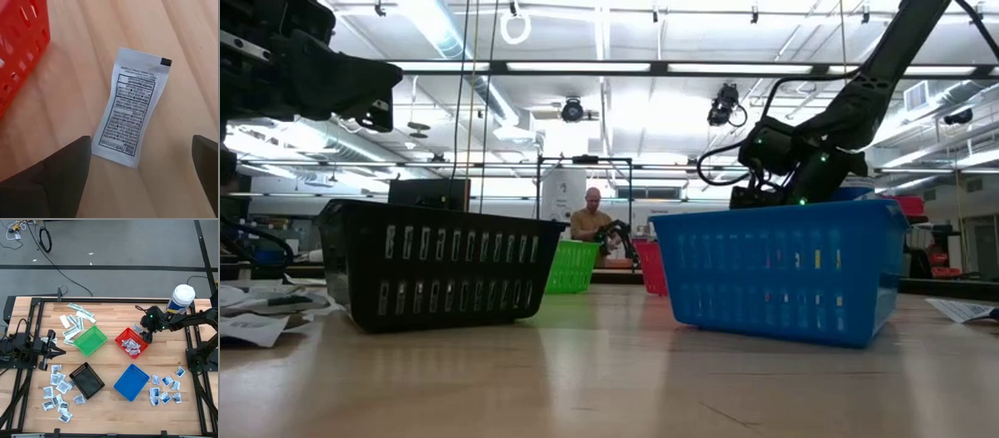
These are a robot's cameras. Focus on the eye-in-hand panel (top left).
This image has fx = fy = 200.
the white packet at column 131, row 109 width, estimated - 2.6 centimeters
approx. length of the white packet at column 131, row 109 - 6.8 centimeters
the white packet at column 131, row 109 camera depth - 11.5 centimeters
